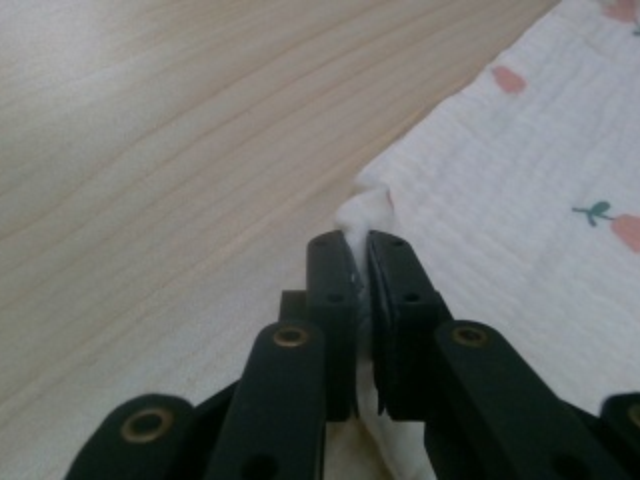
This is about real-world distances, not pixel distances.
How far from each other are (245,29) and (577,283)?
146mm

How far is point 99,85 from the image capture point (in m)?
0.137

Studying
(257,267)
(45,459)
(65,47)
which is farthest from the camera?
(65,47)

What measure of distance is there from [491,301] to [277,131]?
0.084 metres

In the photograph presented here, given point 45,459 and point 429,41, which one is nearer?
point 45,459

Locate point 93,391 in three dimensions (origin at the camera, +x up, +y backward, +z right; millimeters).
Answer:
(-33, -95, -50)

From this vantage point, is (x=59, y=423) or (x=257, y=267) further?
(x=257, y=267)

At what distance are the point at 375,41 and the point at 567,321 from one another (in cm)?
12.5

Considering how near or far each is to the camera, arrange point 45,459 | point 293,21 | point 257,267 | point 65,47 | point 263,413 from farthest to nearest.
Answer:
1. point 293,21
2. point 65,47
3. point 257,267
4. point 45,459
5. point 263,413

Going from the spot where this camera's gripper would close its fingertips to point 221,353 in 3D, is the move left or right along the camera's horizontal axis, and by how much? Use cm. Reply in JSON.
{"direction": "left", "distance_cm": 3.2}

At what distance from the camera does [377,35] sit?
0.178m

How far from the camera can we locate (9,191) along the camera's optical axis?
11.4cm

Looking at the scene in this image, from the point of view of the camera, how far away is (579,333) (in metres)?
0.125

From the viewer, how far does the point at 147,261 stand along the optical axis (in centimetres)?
11.2

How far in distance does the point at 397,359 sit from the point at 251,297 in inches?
1.92

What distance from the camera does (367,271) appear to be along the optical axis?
9.7 cm

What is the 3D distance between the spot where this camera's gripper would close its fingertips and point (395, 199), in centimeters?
3.4

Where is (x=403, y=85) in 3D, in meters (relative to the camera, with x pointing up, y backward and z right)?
(0.059, -0.165, 0.032)

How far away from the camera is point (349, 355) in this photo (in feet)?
0.247

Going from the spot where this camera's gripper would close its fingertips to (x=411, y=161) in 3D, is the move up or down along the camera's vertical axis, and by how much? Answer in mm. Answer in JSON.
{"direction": "up", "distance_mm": 34}

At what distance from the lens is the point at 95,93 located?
13.5cm

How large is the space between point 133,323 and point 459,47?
0.167 meters

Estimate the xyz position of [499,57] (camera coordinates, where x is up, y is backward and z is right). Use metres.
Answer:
(0.079, -0.187, 0.077)

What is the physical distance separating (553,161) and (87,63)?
16.6cm

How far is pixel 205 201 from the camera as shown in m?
0.124

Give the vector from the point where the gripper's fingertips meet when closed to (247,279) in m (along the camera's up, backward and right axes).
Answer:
(-0.003, -0.001, -0.027)

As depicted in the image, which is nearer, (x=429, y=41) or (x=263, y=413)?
(x=263, y=413)
